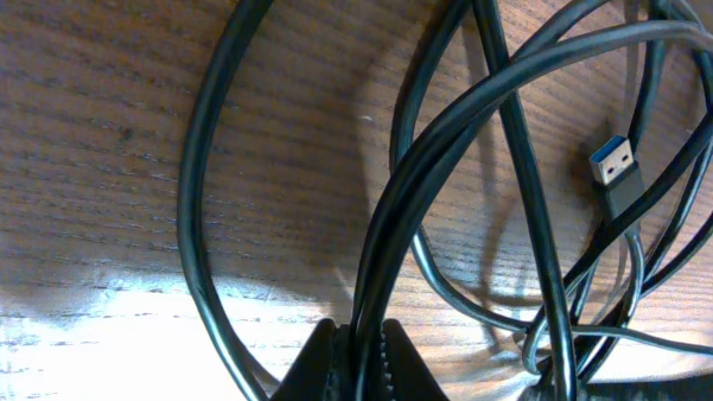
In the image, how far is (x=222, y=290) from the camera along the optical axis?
0.300 feet

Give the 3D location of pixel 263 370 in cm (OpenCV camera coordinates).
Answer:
(-2.6, 4.8, 10.8)

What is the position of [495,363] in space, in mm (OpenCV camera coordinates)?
(60, 70, 163)

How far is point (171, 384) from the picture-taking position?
9.6cm

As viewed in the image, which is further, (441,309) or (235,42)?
(441,309)

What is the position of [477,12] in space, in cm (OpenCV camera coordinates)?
(2.8, -4.3, 8.7)

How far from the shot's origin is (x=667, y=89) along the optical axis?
5.39 inches

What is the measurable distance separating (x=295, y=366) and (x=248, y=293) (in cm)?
3.1

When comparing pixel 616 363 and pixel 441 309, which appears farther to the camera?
pixel 616 363

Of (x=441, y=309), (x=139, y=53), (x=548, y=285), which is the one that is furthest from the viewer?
(x=441, y=309)

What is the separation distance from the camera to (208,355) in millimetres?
97

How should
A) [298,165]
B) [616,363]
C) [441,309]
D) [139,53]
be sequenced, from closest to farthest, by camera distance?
[139,53], [298,165], [441,309], [616,363]

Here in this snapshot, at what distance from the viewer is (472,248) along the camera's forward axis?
0.12m

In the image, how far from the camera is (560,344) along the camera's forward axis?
0.356ft

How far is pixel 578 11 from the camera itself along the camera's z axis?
0.311 ft

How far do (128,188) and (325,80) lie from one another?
1.74 inches

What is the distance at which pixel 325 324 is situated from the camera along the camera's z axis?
87mm

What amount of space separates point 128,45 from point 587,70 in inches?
4.64

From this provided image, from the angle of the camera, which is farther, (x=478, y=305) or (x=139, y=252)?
(x=478, y=305)

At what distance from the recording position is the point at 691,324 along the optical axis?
259 mm

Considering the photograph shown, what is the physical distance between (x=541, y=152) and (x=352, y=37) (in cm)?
7.3

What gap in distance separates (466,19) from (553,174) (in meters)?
0.06

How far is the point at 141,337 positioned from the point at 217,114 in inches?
2.14
